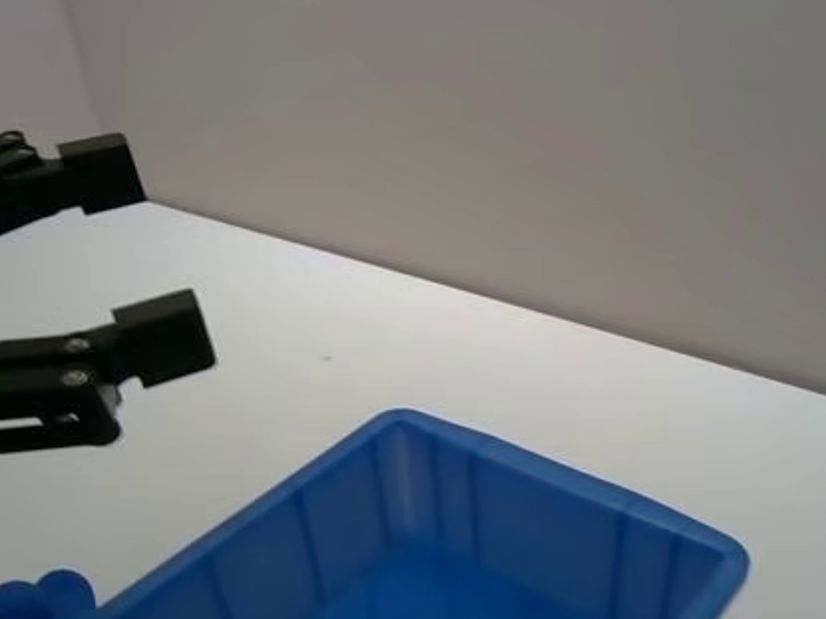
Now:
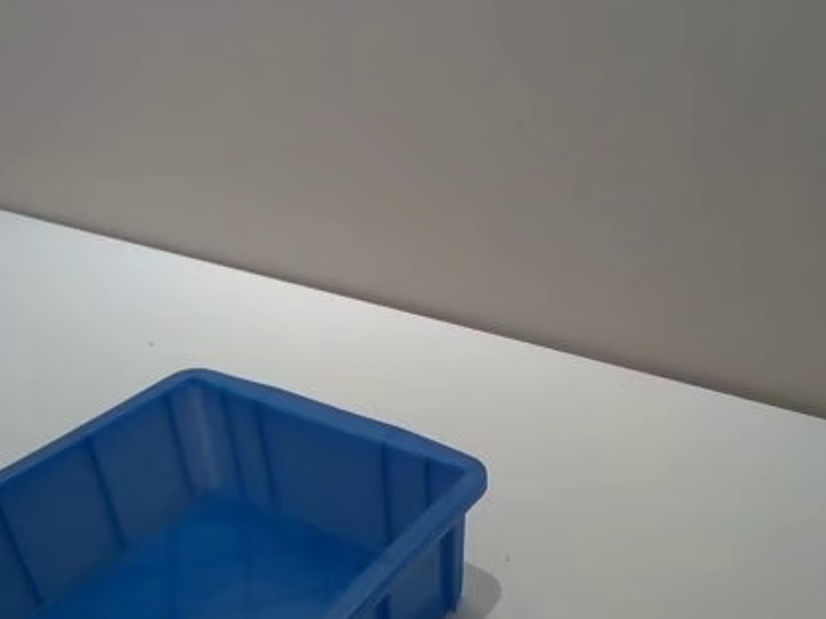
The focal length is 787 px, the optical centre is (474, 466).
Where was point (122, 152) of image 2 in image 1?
[296, 150]
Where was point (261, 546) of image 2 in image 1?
[467, 606]
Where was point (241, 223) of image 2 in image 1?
[417, 226]
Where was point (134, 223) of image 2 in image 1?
[303, 222]
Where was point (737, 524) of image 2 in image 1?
out of view
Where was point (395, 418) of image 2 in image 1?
[595, 455]
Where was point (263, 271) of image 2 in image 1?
[437, 277]
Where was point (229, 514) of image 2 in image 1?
[430, 565]
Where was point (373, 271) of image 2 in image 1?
[558, 282]
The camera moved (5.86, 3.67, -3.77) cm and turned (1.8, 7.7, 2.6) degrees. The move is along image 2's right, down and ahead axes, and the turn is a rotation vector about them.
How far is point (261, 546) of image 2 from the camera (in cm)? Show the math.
Match in image 1: (467, 606)
Lens distortion: small
With the camera's turn undone = (467, 606) rotated by (-1.8, -7.7, -2.6) degrees = (367, 636)
Parallax in x = 367 - 261 = 106 px
Pixels from centre = 367 - 474 = -107 px
Depth = (focal length * move right - pixels from centre * move ahead) / parallax = (787 * 5.86 - (-107) * (-3.77)) / 106 = (4611.82 - 403.39) / 106 = 4208.43 / 106 = 39.7 cm
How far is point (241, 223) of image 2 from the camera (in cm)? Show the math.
Match in image 1: (417, 226)
Lens distortion: small
With the camera's turn undone = (417, 226) rotated by (-1.8, -7.7, -2.6) degrees = (300, 254)
Parallax in x = 300 - 241 = 59 px
Pixels from centre = 300 - 474 = -174 px
Depth = (focal length * move right - pixels from centre * move ahead) / parallax = (787 * 5.86 - (-174) * (-3.77)) / 59 = (4611.82 - 655.98) / 59 = 3955.84 / 59 = 67.0 cm
